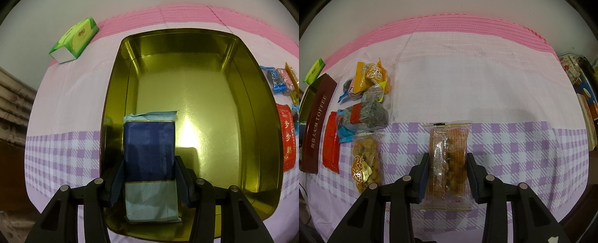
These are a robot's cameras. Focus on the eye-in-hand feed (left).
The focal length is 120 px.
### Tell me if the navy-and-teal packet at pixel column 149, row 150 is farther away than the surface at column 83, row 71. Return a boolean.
false

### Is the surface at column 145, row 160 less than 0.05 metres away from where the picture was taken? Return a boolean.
false

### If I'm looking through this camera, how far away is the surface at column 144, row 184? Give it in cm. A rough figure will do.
10 centimetres

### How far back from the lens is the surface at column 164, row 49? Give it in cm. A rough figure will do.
16 centimetres

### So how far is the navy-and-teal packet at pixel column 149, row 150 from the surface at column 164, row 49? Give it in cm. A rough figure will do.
15 centimetres

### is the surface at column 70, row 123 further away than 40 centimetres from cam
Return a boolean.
false

